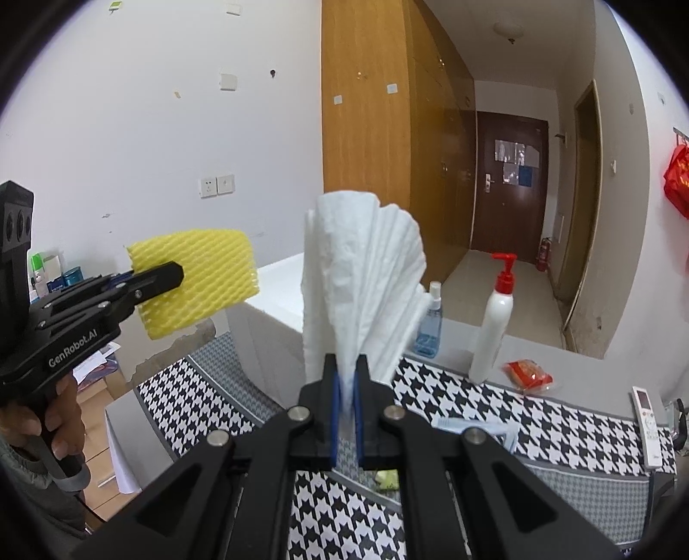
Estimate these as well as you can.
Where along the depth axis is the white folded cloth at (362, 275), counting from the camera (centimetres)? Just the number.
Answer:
11
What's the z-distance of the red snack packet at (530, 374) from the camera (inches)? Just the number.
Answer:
13
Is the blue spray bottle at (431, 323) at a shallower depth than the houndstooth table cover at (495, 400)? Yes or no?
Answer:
No
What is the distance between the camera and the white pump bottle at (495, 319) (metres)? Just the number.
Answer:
0.31
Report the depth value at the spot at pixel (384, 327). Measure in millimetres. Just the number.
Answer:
132
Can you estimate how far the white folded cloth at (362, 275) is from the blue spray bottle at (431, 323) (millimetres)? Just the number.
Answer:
328
